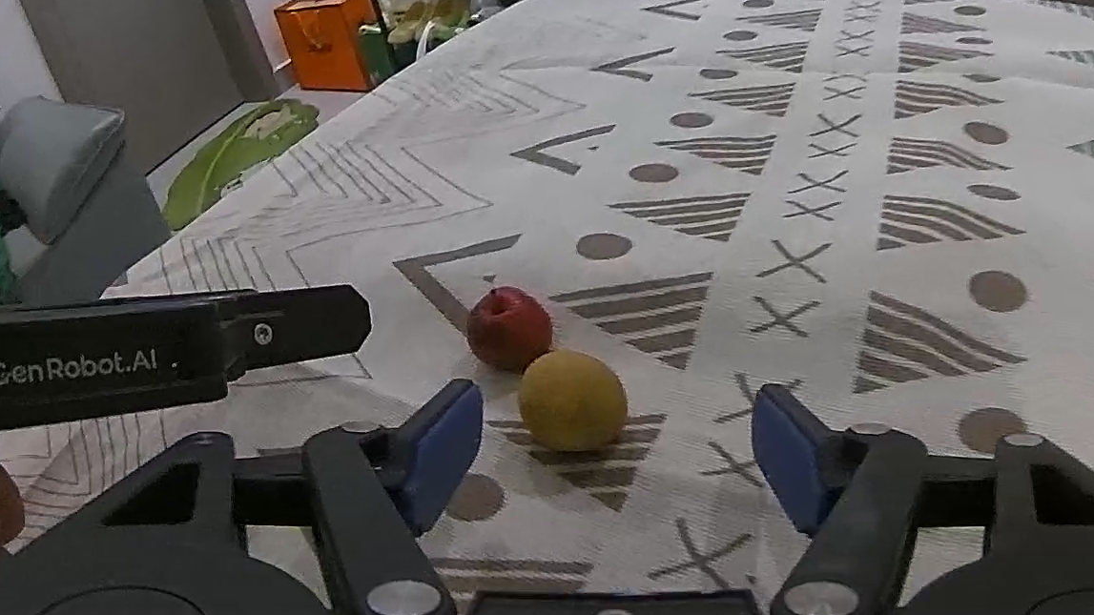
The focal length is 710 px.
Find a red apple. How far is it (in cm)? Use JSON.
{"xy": [508, 326], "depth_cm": 19.9}
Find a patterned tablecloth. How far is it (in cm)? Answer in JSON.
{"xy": [785, 166], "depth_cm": 26.1}
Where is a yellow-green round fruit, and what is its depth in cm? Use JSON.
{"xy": [573, 399], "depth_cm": 17.1}
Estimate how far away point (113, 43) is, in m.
1.984
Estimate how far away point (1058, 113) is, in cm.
25.3
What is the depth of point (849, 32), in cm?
34.7
